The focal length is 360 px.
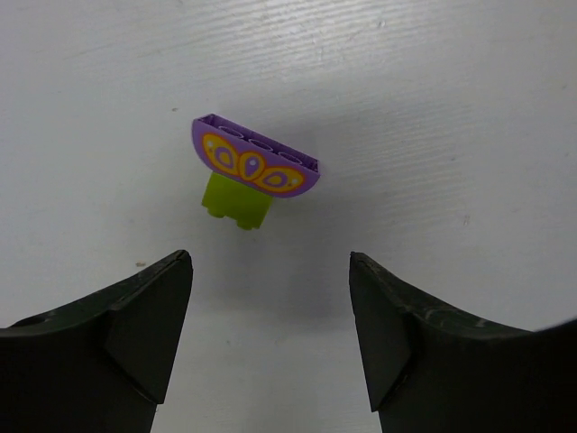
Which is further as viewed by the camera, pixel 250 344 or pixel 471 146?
pixel 250 344

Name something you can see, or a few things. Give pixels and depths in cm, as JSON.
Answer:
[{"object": "lime green brick", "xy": [236, 203], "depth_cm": 17.5}]

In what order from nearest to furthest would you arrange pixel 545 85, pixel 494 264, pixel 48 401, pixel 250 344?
pixel 48 401, pixel 545 85, pixel 494 264, pixel 250 344

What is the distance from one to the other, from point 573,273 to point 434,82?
14.2cm

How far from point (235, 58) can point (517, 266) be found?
198mm

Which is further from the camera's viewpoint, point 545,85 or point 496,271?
point 496,271

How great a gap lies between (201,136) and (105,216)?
0.098 meters

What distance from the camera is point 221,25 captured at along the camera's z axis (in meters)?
0.173

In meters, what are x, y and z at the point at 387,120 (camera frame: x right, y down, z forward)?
(0.055, -0.052, 0.183)

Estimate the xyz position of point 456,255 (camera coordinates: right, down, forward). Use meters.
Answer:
(0.103, 0.021, 0.208)

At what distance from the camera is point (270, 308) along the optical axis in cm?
23.2

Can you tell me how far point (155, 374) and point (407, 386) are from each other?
0.074 m

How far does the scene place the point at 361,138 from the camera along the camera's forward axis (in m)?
0.188

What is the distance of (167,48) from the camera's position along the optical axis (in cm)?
17.9

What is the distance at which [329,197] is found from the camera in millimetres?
201

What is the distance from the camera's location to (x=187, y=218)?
0.213 metres

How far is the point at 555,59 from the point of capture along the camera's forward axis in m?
0.166

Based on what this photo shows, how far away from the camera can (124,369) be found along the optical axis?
0.088 meters
